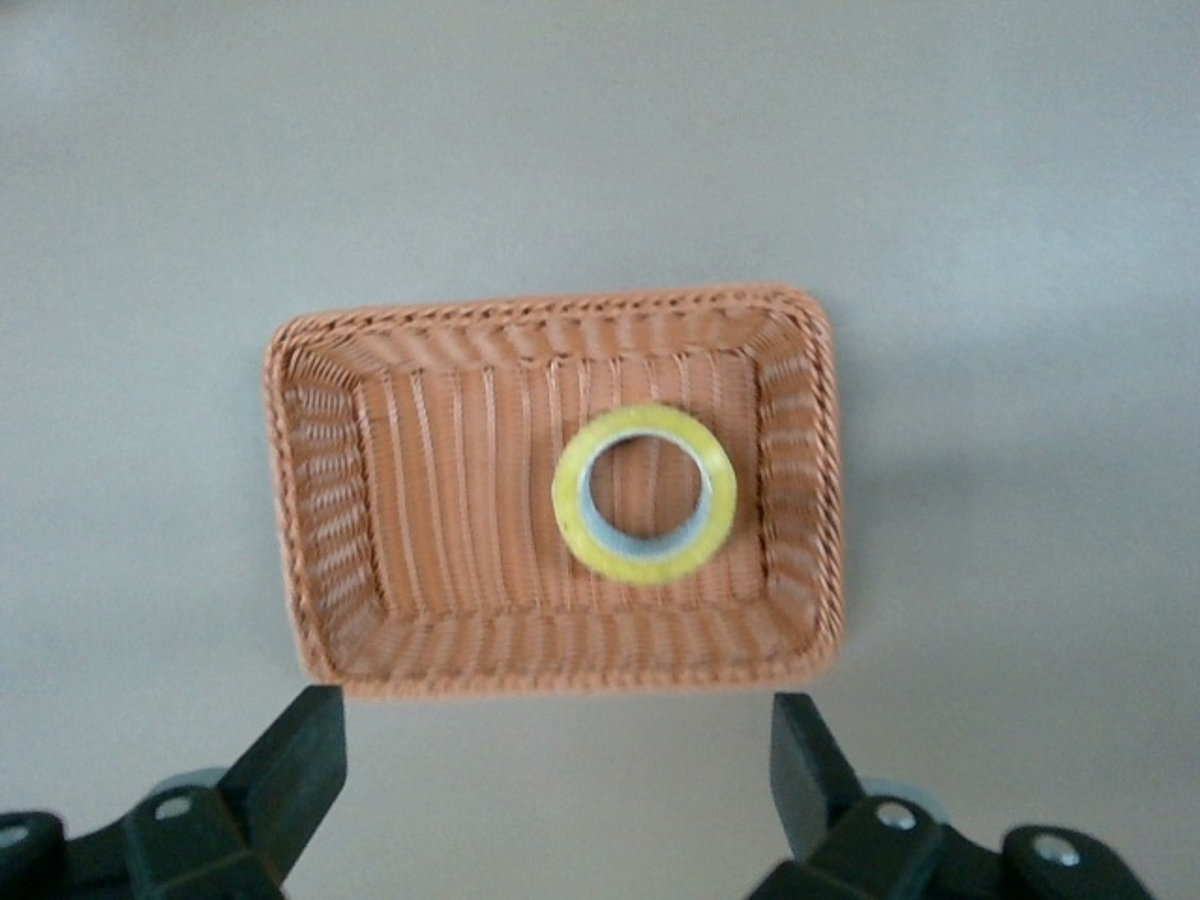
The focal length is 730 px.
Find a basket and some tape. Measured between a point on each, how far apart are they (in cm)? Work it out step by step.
Basket: pixel (422, 422), depth: about 49.7 cm
Tape: pixel (614, 554), depth: about 45.2 cm
Difference in the image plane: about 15.5 cm
Depth difference = 49.7 - 45.2 = 4.5 cm
Distance = sqrt(difference in the image plane^2 + depth difference^2) = sqrt(15.5^2 + 4.5^2) = 16.1 cm
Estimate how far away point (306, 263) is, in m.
0.490
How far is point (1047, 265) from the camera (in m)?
0.474
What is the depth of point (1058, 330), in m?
0.479
